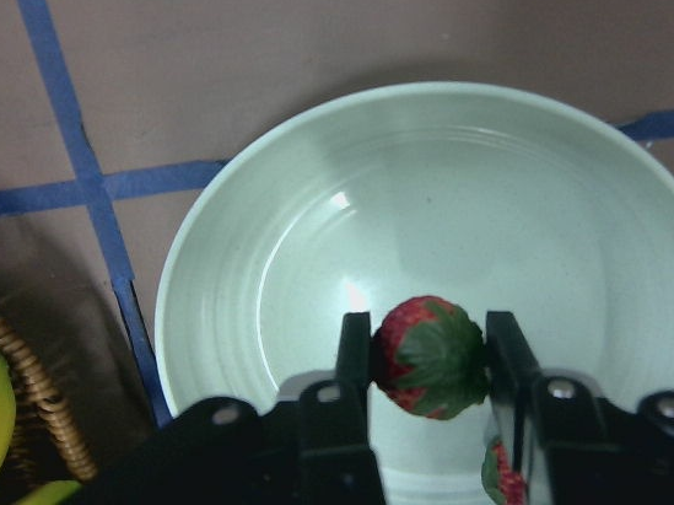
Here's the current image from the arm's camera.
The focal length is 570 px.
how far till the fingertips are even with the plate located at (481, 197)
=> 4.8 cm
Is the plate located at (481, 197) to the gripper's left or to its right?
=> Right
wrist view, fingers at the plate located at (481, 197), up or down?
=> Up
